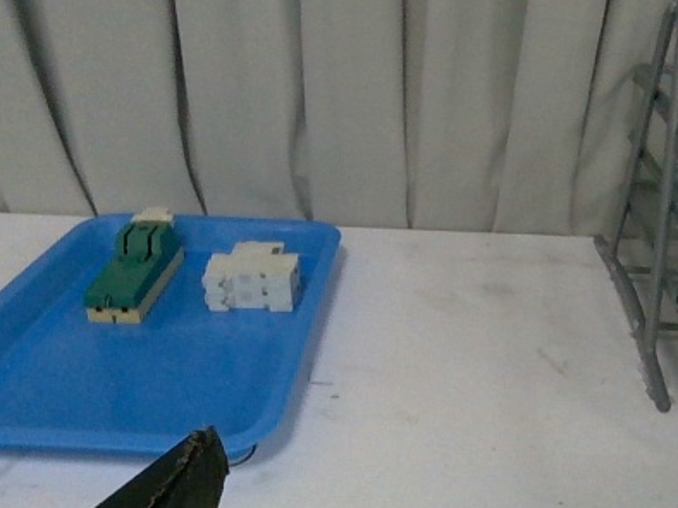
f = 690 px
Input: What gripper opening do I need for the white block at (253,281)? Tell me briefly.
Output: Measured across, the white block at (253,281) comes to 81 millimeters.
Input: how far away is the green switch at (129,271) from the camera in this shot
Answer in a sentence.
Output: The camera is separated from the green switch at (129,271) by 604 millimeters.
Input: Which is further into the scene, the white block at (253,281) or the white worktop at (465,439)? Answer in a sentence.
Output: Of the pair the white block at (253,281) and the white worktop at (465,439), the one farther out is the white block.
